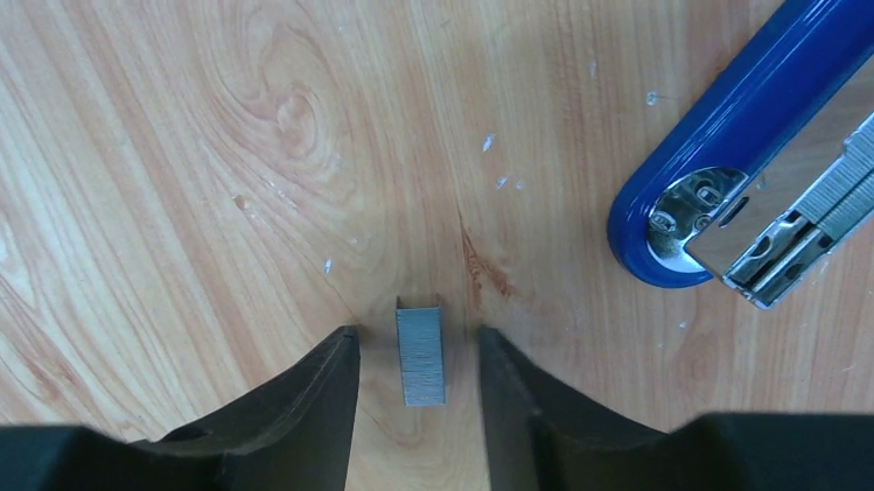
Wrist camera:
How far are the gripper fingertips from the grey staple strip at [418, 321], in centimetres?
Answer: About 1.0 centimetres
